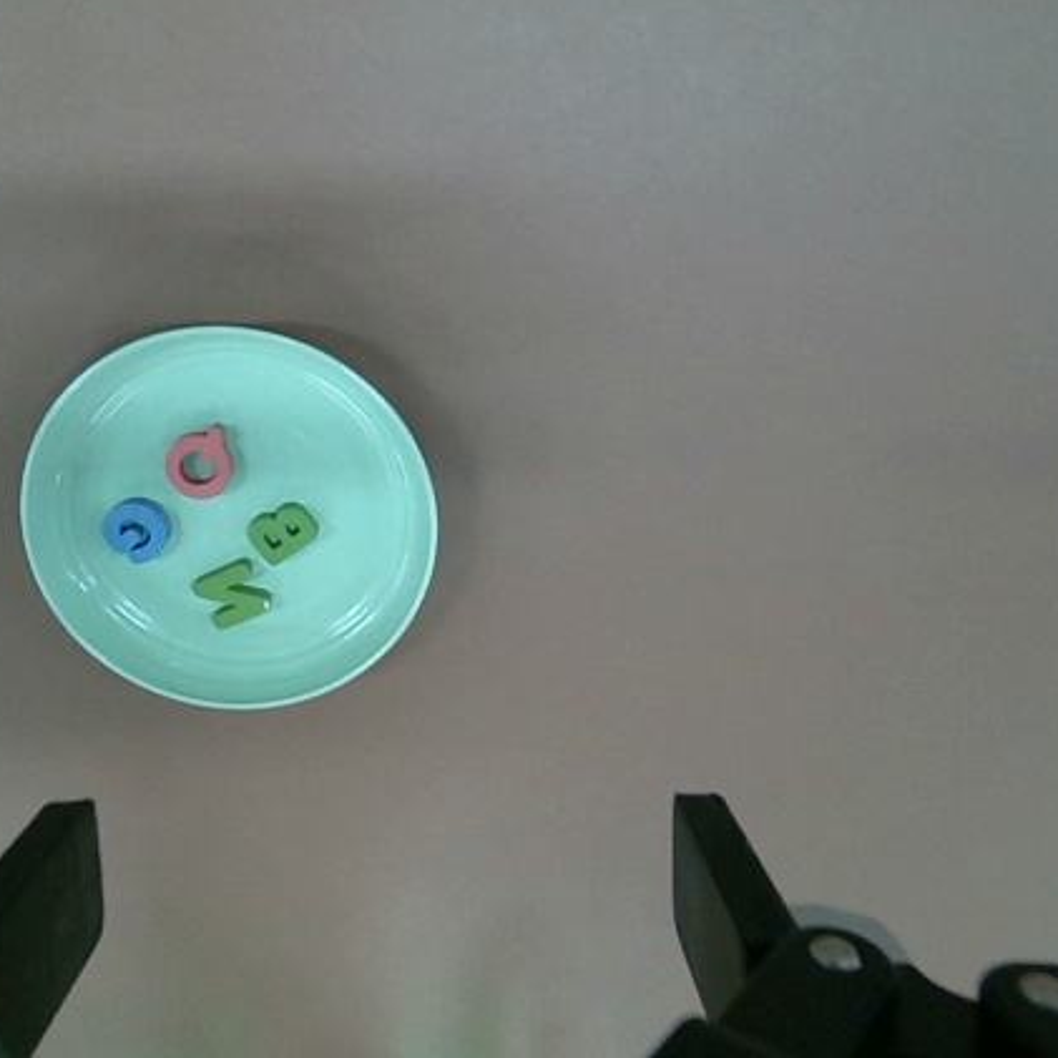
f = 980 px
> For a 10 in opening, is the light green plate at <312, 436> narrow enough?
Yes.
